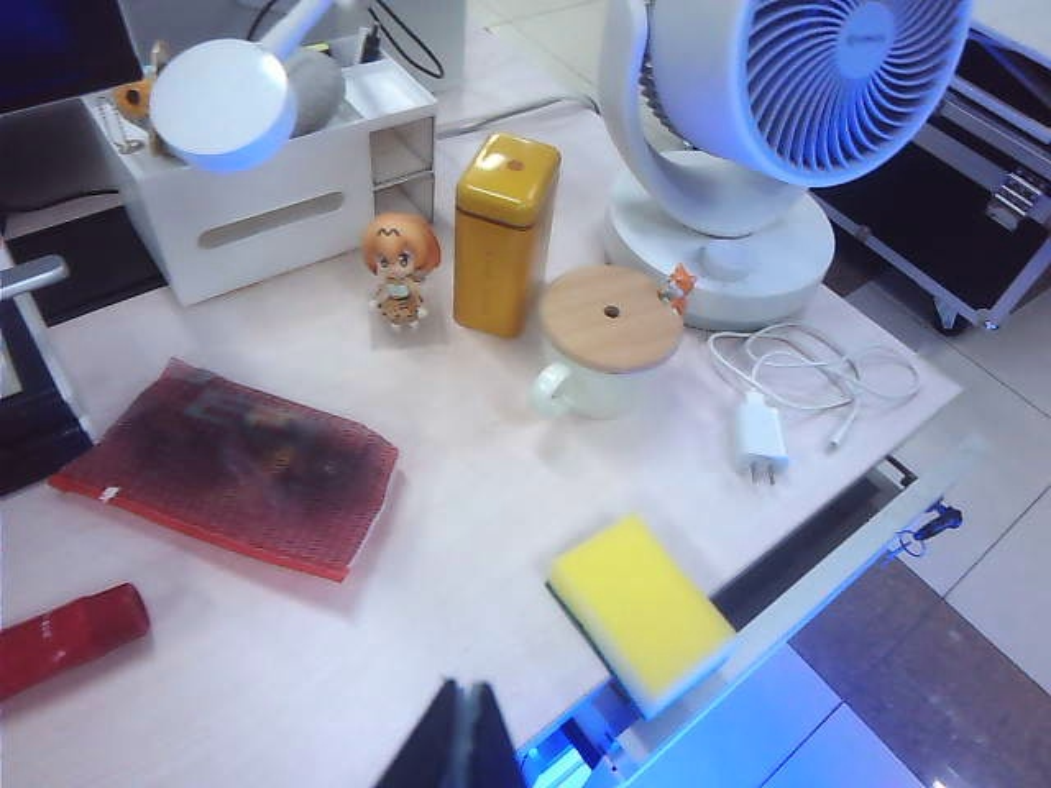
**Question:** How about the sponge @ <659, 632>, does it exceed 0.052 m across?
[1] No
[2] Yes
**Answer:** [2] Yes

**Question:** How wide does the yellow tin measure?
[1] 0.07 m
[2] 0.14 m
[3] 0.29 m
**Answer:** [1] 0.07 m

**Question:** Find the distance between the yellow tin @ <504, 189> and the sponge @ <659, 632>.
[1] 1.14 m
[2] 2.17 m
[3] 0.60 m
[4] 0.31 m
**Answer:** [4] 0.31 m

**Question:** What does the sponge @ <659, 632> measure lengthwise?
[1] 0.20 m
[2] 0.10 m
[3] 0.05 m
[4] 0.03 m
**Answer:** [2] 0.10 m

